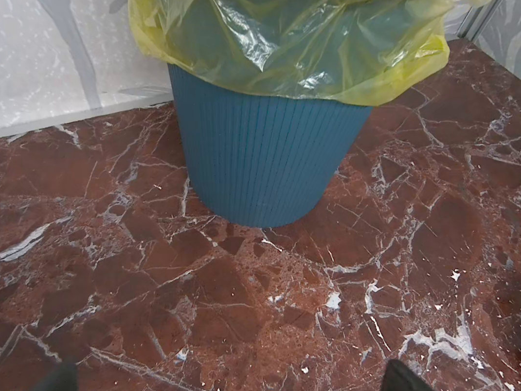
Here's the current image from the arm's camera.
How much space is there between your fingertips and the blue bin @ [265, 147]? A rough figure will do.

Around 22 cm

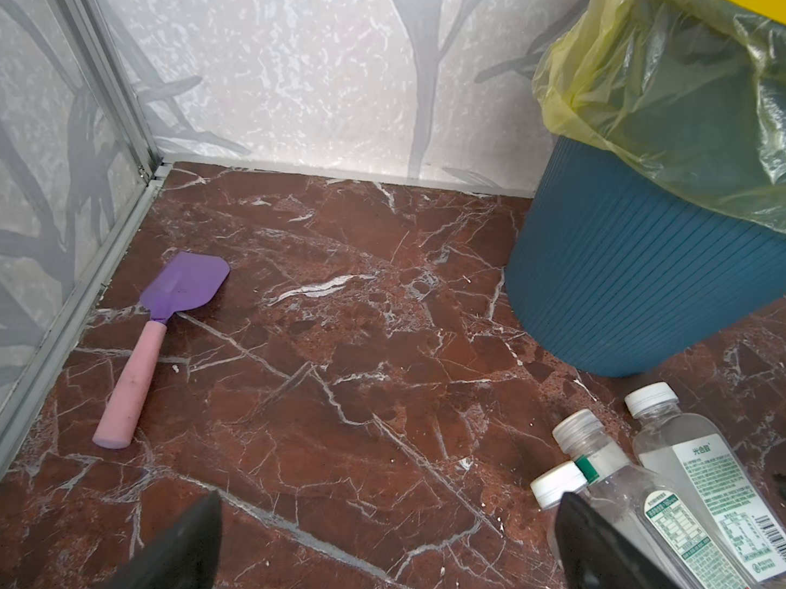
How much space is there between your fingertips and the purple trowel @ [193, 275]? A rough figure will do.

Around 37 cm

